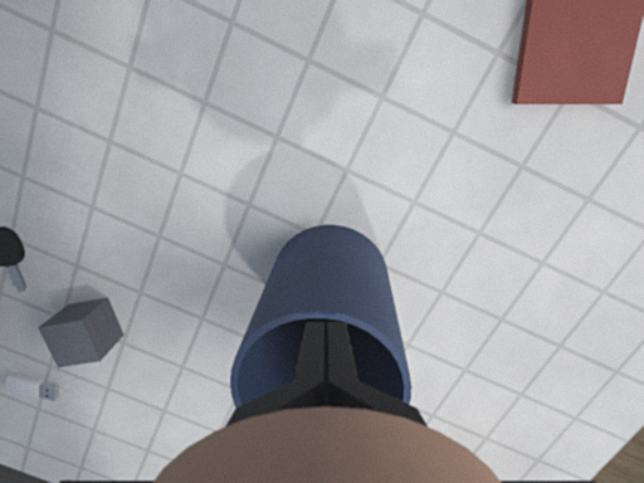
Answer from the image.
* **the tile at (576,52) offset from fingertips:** Right: 126 millimetres; up: 97 millimetres; forward: 112 millimetres.
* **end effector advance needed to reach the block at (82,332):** 103 millimetres.
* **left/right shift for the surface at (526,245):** Right: 123 millimetres.
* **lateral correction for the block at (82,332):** Left.
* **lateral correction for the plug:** Left.
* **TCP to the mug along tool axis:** 38 millimetres.
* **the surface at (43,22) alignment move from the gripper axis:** Left: 154 millimetres; up: 114 millimetres.
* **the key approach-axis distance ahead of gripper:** 133 millimetres.
